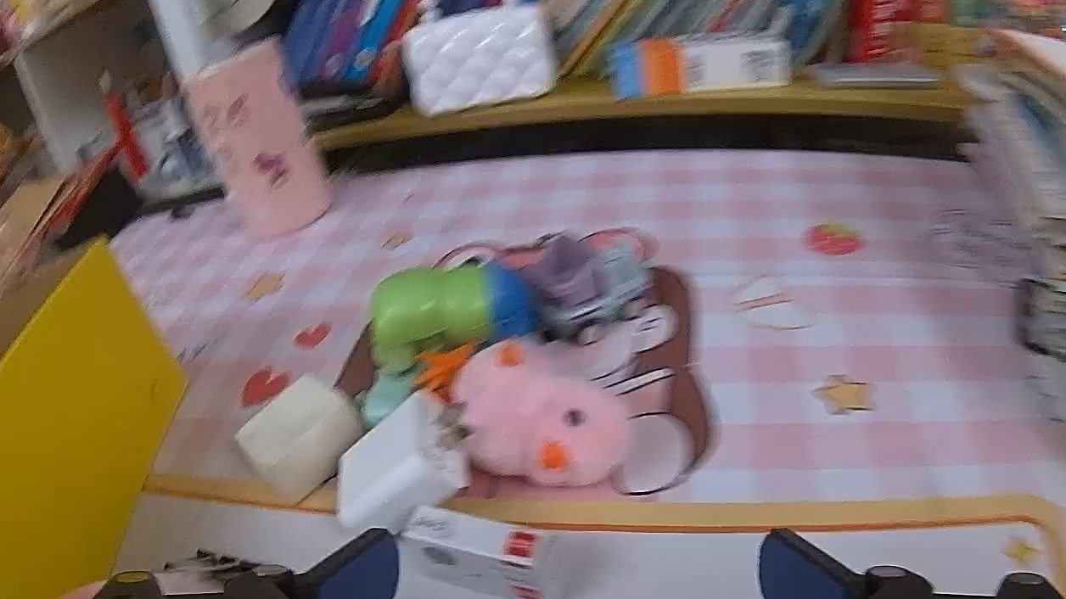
End to end, the pink plush toy at (538, 424) spans about 0.073 m.
The distance from the camera to the pink plush toy at (538, 424) is 0.246 m.
The true width of the pink plush toy at (538, 424) is 0.047 m.
The depth of the yellow box at (47, 390) is 0.242 m.
Measured in 3D, the distance from the pink plush toy at (538, 424) to the yellow box at (47, 390) is 0.257 m.
